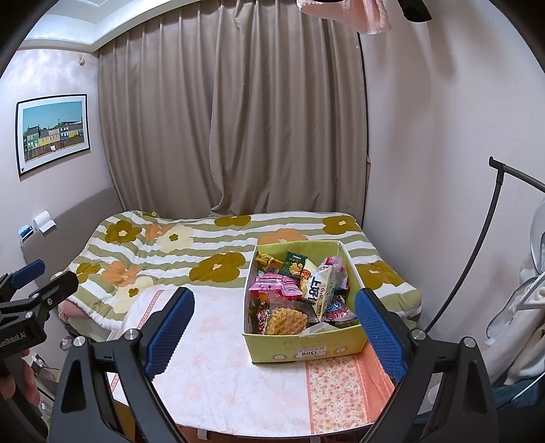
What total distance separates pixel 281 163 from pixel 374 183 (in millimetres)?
694

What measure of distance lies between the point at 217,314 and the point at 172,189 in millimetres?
1436

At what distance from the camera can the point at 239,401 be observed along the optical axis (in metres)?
0.30

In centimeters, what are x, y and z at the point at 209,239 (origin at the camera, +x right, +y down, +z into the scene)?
(-40.1, 4.8, 129.0)

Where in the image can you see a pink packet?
(273, 285)

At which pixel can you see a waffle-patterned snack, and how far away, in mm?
[284, 320], 387 mm

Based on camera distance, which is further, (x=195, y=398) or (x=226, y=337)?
(x=226, y=337)

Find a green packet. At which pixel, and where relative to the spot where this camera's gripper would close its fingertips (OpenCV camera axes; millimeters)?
(295, 262), offset (53, 38, 375)

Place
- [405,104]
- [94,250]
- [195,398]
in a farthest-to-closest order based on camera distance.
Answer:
1. [94,250]
2. [405,104]
3. [195,398]

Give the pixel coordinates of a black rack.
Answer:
[484, 232]

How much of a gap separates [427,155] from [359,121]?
716mm

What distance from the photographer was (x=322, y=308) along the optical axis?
15.99 inches

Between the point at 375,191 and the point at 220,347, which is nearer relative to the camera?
the point at 220,347

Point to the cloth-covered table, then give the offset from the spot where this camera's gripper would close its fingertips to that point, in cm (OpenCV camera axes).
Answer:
(211, 368), offset (-13.7, 26.5, 24.7)

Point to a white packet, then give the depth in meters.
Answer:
(320, 290), 0.412 meters

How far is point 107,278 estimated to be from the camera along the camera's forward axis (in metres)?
0.84

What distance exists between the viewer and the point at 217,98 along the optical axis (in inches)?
45.91

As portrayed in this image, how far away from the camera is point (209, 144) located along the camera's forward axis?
1.32 m

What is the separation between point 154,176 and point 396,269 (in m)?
1.97

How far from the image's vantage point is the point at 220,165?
55.27 inches

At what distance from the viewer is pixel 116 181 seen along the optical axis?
1.46 metres

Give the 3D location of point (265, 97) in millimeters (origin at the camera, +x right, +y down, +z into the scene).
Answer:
(-52, -951, 1256)

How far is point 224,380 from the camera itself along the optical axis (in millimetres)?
350
